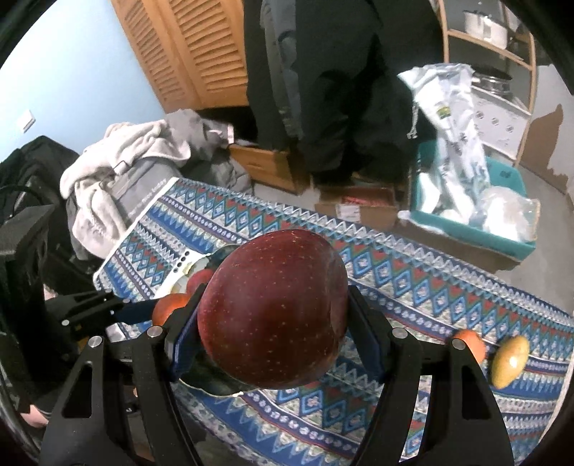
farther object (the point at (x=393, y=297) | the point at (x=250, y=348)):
point at (x=393, y=297)
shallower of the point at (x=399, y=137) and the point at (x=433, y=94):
point at (x=433, y=94)
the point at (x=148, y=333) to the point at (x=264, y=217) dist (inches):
14.5
